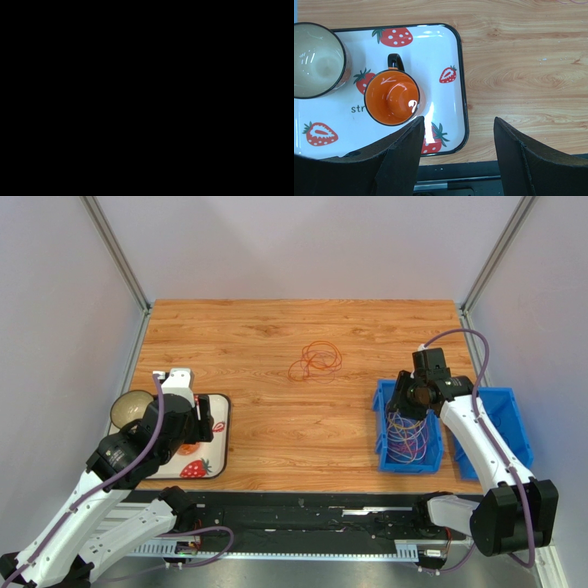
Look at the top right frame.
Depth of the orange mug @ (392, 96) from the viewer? 35.5 cm.
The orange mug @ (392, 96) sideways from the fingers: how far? Left: 13.7 cm.
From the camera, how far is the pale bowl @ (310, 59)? 33.3 cm.
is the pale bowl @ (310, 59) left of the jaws Yes.
